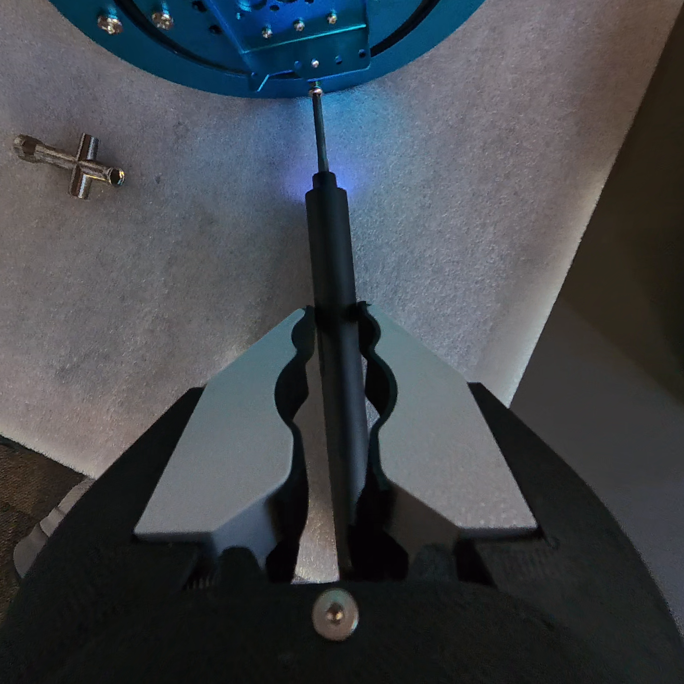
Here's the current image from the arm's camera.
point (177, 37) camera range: 11.7 cm.
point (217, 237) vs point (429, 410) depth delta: 7.9 cm.
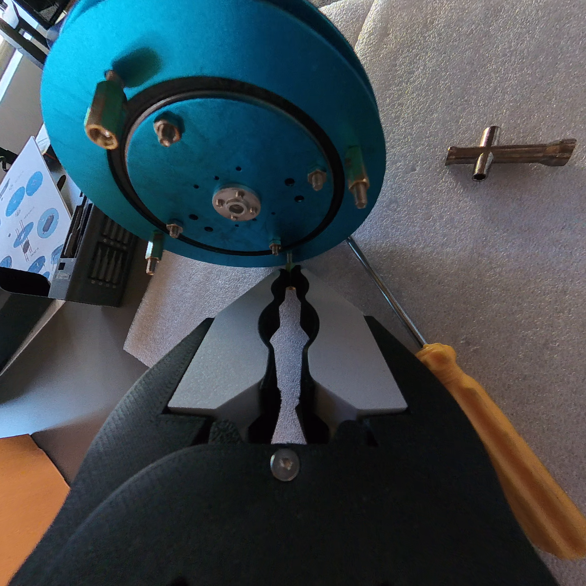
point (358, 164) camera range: 8.0 cm.
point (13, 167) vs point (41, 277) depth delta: 8.8 cm.
